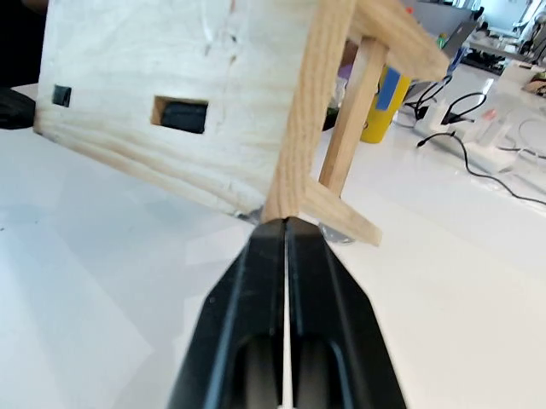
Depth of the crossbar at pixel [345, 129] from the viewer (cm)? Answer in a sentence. The range from the camera to the crossbar at pixel [345, 129] is 17.3 centimeters.
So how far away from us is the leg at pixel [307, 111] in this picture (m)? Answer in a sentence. The leg at pixel [307, 111] appears at a camera distance of 0.101 meters.
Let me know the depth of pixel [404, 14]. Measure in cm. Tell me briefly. Looking through the camera, pixel [404, 14] is about 14.4 centimeters away.
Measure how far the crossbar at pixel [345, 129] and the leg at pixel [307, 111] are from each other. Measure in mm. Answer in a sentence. Measured point to point, the crossbar at pixel [345, 129] and the leg at pixel [307, 111] are 81 millimeters apart.
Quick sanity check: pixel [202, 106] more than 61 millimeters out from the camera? yes
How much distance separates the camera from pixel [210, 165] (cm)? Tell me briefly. The camera is separated from pixel [210, 165] by 11.6 centimeters.
